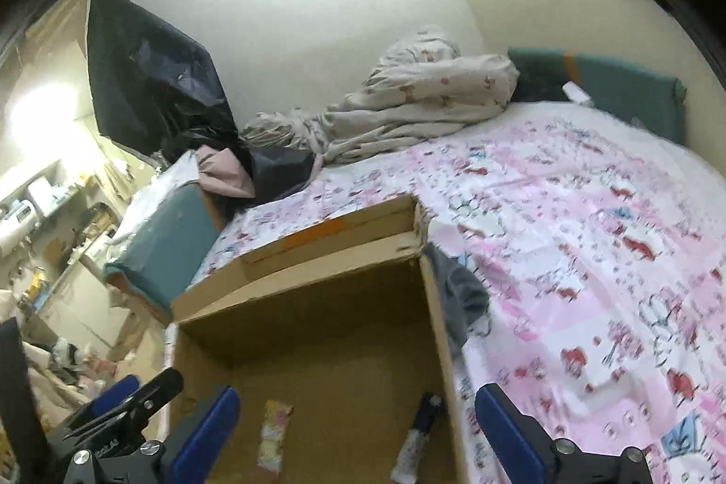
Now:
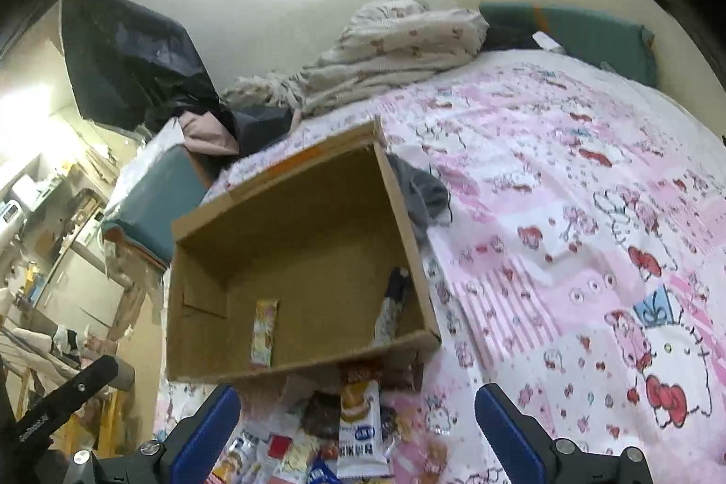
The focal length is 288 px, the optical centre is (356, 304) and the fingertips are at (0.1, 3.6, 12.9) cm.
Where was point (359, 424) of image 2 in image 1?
out of view
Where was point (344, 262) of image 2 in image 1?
[367, 375]
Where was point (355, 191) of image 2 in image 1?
[388, 300]
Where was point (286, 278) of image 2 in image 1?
[301, 381]
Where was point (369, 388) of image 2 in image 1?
out of view
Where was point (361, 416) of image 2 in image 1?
out of view
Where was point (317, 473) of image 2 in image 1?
out of view
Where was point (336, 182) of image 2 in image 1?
[368, 285]
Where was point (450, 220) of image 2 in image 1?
[488, 330]
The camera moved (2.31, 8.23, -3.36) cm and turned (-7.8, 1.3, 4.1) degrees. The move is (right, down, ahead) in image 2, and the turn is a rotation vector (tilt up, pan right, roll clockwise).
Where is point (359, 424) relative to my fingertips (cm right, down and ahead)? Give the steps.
Same point in image 1: out of view, so can't triangulate
Depth by eye ≈ 22.5 cm
Right of the camera ≈ 0.2 cm
Down from the camera ≈ 10.0 cm
Offset = (right, down, depth) − fingertips = (0.2, 10.0, 22.5) − (0.1, 3.6, 12.9) = (0.1, 6.4, 9.6) cm
Between the fingers? no
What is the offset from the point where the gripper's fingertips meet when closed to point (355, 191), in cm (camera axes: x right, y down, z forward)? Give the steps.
Same point in image 1: (388, 300)
Lens distortion: too large to triangulate
Depth by eye ≈ 29.7 cm
Right of the camera ≈ -0.2 cm
Down from the camera ≈ -12.4 cm
Offset = (right, down, depth) − fingertips = (-0.2, -12.4, 29.7) − (0.1, 3.6, 12.9) = (-0.3, -16.0, 16.8) cm
Between the fingers? no
